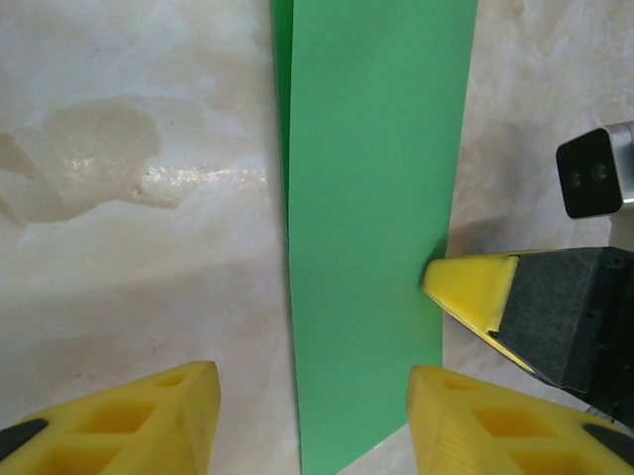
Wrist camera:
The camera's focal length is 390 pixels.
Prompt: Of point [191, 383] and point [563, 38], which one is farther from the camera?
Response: point [563, 38]

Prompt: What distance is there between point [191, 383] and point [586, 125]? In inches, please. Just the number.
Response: 13.3

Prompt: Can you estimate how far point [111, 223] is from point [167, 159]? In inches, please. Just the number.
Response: 0.9

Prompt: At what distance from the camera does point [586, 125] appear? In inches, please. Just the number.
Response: 11.5

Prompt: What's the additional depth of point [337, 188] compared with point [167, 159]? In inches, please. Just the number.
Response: 1.5

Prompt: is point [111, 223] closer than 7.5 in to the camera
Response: Yes

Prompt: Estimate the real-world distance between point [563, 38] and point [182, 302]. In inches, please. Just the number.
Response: 10.8

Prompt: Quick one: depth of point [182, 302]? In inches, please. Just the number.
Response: 4.5

